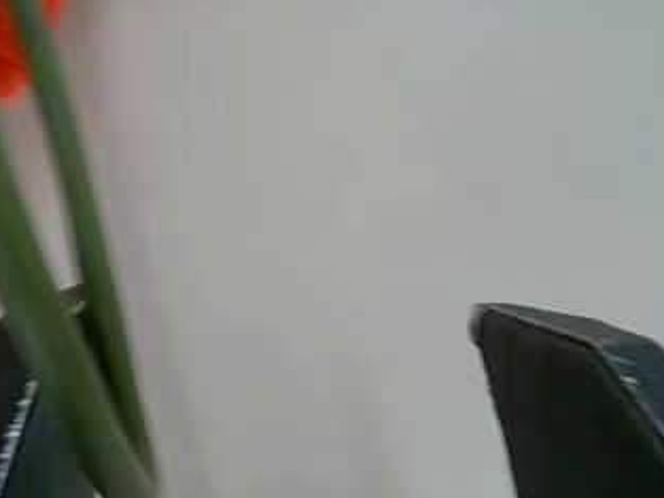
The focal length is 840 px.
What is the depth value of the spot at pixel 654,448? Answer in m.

About 0.069 m

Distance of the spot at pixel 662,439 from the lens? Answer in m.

About 0.069 m

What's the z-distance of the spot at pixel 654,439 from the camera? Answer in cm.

About 6.9 cm

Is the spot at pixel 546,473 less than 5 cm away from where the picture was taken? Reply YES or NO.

NO

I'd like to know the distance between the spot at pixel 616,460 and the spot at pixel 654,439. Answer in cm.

About 0.5 cm

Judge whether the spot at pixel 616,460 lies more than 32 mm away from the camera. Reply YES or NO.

YES

